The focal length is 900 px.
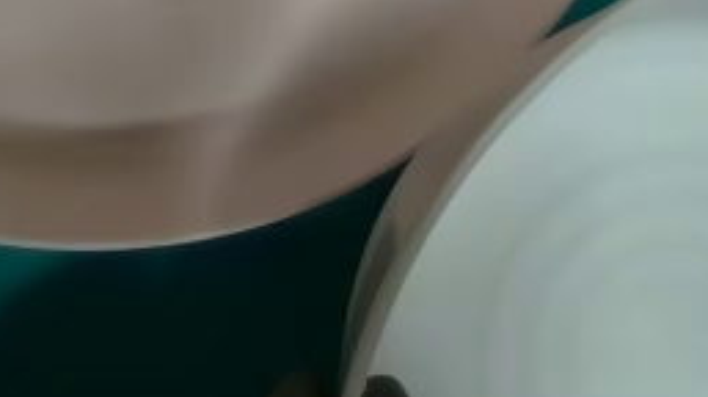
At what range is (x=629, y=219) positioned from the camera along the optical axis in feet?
0.433

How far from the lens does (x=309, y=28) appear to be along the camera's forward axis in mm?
162

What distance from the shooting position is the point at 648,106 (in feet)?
0.408

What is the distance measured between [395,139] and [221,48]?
3.6 centimetres

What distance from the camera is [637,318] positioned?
138 millimetres

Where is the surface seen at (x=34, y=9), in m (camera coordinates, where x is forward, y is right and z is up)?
(0.154, -0.056, 0.033)

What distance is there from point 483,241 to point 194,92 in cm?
6.3

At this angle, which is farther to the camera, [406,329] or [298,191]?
[298,191]

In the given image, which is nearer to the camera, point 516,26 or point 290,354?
point 516,26

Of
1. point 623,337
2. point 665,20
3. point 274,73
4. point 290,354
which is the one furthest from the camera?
point 290,354

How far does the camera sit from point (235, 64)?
6.37 inches

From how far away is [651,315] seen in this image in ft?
0.452

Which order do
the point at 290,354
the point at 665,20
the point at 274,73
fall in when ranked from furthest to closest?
the point at 290,354 → the point at 274,73 → the point at 665,20

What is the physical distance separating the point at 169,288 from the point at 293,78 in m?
0.048

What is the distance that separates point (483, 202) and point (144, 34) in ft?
0.233

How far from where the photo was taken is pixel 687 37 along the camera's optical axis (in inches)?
4.66

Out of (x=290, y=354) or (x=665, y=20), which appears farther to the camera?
(x=290, y=354)

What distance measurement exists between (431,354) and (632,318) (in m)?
0.032

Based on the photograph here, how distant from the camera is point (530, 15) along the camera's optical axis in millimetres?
155

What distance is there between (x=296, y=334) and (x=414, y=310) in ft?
0.192

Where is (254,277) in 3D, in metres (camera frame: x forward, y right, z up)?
(0.178, -0.019, -0.015)

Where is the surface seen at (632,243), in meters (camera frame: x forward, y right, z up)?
(0.134, 0.041, -0.006)

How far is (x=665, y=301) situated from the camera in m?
0.138
